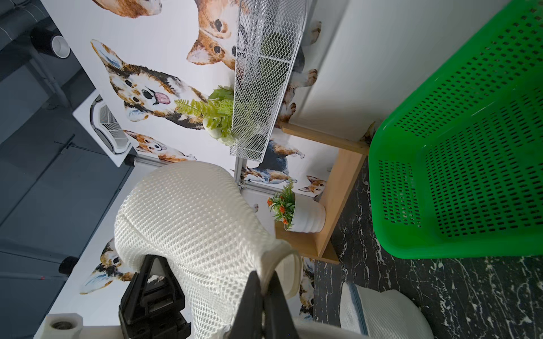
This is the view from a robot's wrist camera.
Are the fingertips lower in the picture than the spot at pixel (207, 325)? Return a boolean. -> false
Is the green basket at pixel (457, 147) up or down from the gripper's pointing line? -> down
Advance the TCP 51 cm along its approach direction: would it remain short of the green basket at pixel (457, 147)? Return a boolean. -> false
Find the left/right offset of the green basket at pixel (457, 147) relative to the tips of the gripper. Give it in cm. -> right 35.1 cm
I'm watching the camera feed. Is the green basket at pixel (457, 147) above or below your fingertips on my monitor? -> above
